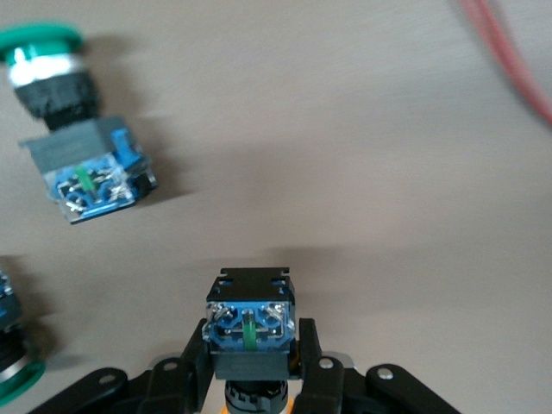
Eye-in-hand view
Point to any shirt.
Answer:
Not visible.
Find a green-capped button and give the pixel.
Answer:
73,129
